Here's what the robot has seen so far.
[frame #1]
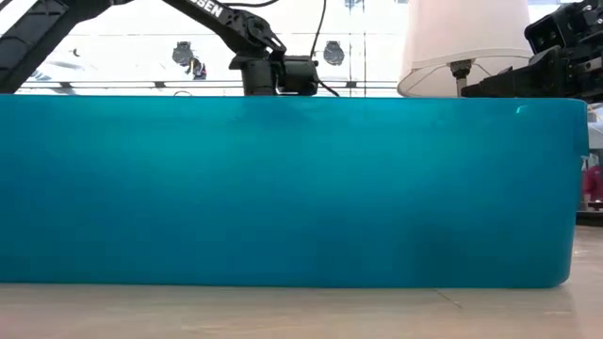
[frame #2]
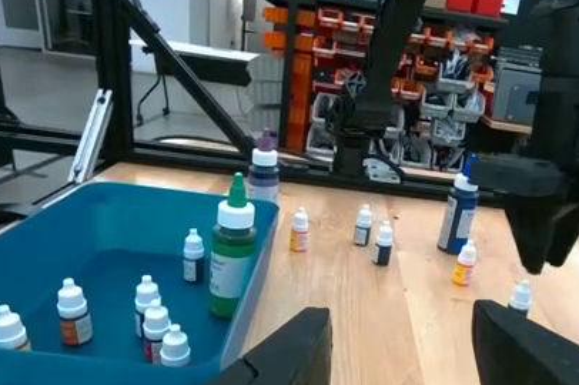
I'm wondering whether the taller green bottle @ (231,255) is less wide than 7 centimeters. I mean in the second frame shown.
Yes.
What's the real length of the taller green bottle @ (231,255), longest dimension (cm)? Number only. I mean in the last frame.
11.6
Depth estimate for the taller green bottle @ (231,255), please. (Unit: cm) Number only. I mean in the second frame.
35.1
